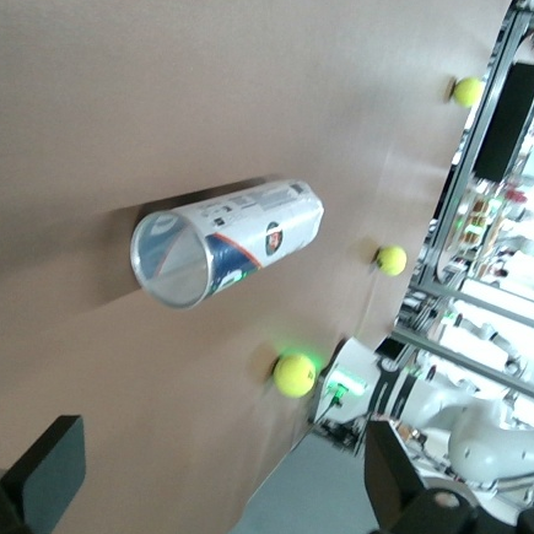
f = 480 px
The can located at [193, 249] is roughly 7 cm across.
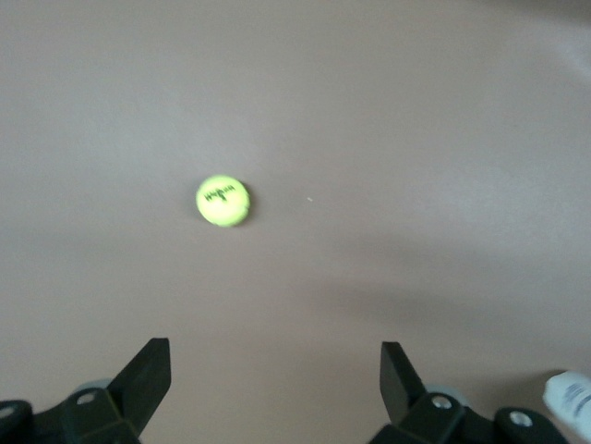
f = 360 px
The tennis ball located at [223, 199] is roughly 7 cm across.
